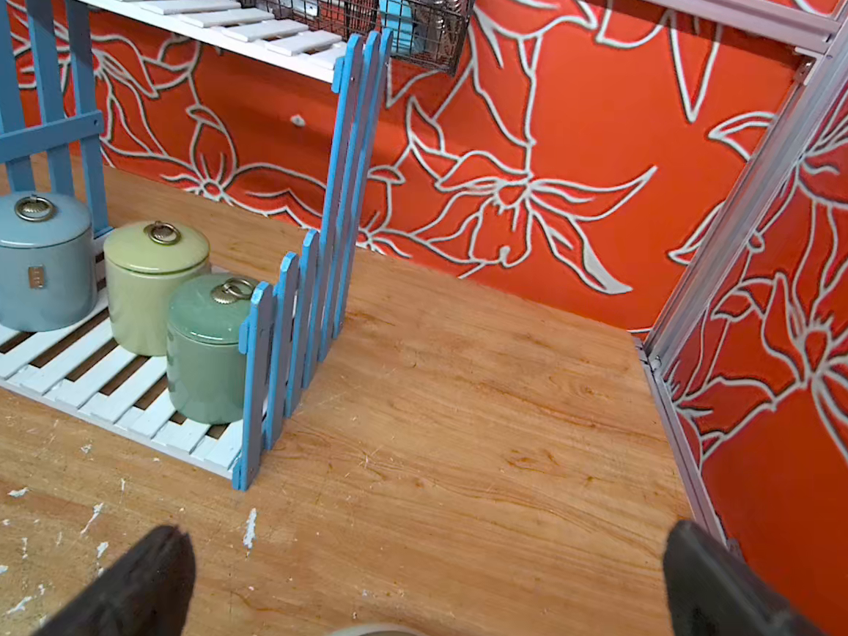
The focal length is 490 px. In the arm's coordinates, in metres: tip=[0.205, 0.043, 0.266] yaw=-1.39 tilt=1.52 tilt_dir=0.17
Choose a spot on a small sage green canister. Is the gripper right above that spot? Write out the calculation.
Small sage green canister: pixel (211, 306)
Where the gripper would land: below the picture
Gap right in the picture ≈ -0.127 m
Gap up in the picture ≈ 0.242 m
Picture right, in the arm's axes = (cos(yaw), sin(yaw)) = (cos(-1.39), sin(-1.39)) = (0.180, -0.984)
Picture up, in the arm's axes = (-sin(yaw), cos(yaw)) = (0.984, 0.180)
Move = gap right * picture right + gap up * picture up = -0.127 * (0.180, -0.984) + 0.242 * (0.984, 0.180) = (0.215, 0.169) m
New position = tip + move = (0.205, 0.043) + (0.215, 0.169) = (0.420, 0.212) m
Distance to move = sqrt(0.215^2 + 0.169^2) = 0.273 m
Lined up (within 0.02 m)? 0.273 >= 0.02, so no
